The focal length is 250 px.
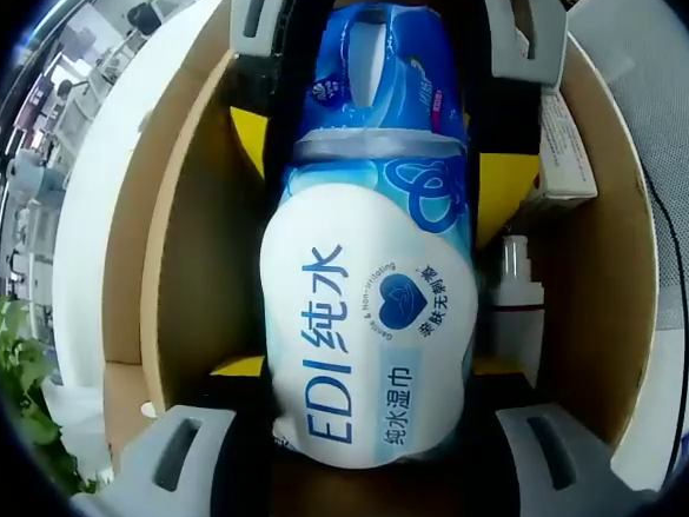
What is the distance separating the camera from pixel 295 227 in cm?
8.6

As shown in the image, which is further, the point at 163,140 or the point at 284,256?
the point at 163,140

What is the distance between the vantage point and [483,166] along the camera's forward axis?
6.2 centimetres

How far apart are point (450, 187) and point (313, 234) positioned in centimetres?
5.0

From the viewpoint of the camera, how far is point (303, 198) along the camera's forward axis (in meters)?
0.086

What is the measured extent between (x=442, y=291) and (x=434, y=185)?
0.120 feet

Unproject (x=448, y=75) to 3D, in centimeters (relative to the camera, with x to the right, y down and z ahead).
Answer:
(5.2, -9.3, 9.5)

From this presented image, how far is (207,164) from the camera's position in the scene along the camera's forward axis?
0.076 meters

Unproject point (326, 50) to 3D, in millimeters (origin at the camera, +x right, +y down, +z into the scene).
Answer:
(-12, -115, 104)

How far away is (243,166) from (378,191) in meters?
0.058

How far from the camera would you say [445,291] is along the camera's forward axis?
0.235 feet

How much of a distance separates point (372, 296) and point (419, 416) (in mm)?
46

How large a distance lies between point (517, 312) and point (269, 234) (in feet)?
0.361

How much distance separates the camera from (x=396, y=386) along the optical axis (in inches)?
2.84

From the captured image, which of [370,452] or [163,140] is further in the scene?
[163,140]

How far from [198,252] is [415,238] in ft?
0.237

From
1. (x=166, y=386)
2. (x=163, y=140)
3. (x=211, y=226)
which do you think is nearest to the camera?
(x=166, y=386)

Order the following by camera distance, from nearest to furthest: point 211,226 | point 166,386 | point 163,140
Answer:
point 166,386, point 211,226, point 163,140

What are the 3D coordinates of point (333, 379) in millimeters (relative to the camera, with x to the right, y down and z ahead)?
(-4, 41, 78)

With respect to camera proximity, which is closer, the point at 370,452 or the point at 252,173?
the point at 370,452

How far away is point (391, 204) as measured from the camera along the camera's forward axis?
0.258 ft

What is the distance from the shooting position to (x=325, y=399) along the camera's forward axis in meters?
0.078

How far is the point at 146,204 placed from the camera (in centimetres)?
16.3
